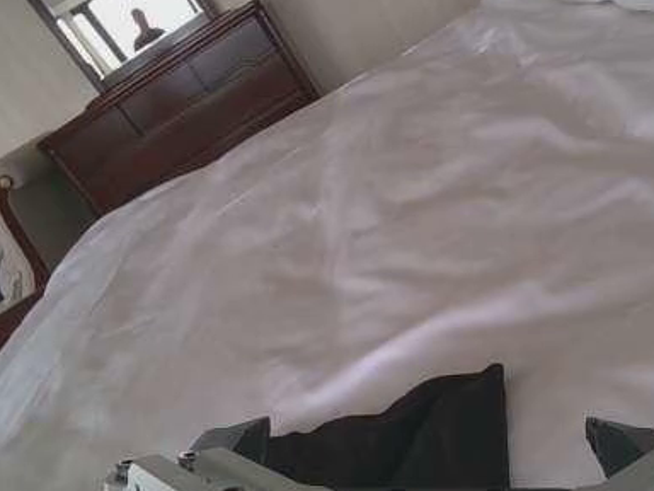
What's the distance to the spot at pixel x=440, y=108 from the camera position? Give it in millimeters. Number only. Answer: 834
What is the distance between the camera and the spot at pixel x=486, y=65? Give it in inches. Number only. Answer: 37.3
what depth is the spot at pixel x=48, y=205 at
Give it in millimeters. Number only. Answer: 3144
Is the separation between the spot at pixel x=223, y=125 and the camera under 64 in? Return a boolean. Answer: False
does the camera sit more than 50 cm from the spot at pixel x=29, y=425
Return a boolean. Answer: True
